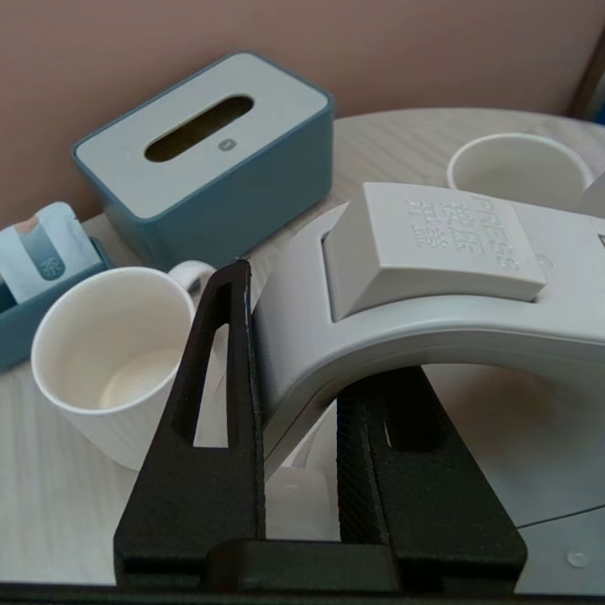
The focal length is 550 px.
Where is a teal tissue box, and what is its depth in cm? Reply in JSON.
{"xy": [210, 160], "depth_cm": 38.3}
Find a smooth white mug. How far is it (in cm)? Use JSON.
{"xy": [109, 362], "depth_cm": 35.4}
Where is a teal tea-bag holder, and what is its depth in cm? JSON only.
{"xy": [0, 323], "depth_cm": 38.2}
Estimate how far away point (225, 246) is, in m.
0.43
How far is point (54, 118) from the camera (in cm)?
42.2
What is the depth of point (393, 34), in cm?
50.6
